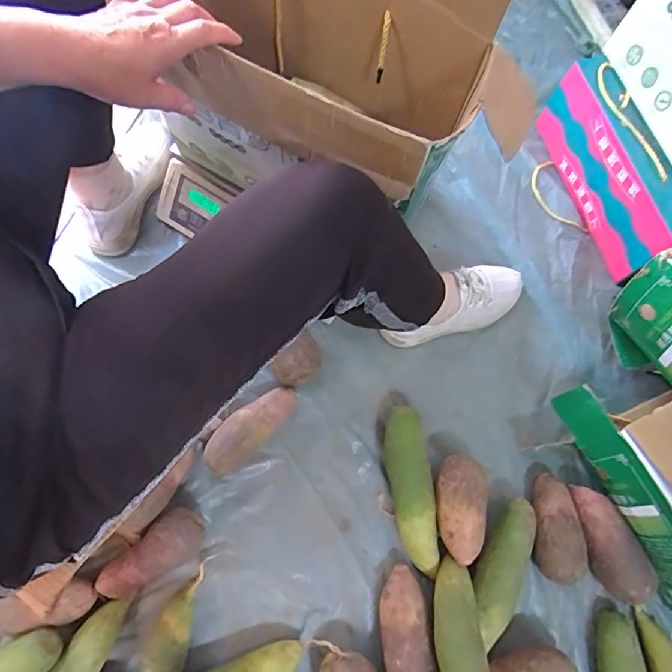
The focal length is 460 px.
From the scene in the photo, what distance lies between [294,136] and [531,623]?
0.695 m

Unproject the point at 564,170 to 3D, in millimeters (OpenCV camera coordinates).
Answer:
(409, -295, 826)

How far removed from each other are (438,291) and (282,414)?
0.927 ft

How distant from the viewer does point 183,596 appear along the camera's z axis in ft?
1.975

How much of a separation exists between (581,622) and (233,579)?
48.5cm

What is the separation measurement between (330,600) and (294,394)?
0.935 ft

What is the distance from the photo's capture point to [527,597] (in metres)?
0.646

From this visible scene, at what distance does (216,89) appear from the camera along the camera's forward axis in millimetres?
471

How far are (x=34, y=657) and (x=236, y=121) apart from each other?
0.649 metres

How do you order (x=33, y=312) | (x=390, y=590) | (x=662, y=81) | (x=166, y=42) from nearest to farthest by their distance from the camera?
(x=33, y=312) < (x=166, y=42) < (x=390, y=590) < (x=662, y=81)

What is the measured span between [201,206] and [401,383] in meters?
0.418

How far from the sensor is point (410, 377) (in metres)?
0.710

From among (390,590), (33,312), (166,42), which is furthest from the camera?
(390,590)

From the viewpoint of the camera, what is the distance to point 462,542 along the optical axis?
60.2cm

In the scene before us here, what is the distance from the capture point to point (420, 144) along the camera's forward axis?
395 millimetres

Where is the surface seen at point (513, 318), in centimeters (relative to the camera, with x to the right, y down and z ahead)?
(29.2, -2.8, 76.2)

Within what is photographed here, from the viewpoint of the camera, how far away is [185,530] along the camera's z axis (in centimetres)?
58.9

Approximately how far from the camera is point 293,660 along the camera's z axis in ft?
1.899

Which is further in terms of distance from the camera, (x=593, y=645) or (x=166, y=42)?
(x=593, y=645)

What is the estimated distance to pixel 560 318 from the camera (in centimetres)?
76.3

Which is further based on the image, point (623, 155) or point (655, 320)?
point (623, 155)

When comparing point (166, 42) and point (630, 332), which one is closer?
point (166, 42)

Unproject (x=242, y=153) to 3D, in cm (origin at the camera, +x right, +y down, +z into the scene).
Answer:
(-11.6, -22.4, 56.8)
